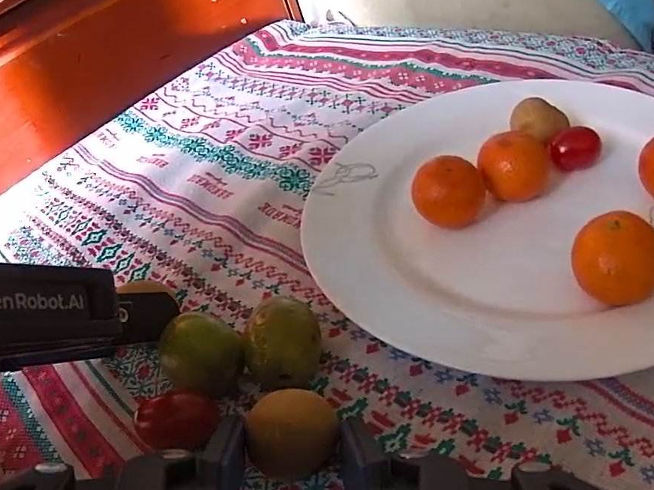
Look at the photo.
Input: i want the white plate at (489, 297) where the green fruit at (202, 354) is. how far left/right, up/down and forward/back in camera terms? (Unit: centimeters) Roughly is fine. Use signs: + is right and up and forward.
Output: [-10, -2, 0]
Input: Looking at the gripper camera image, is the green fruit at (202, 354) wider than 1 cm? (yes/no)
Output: Yes.
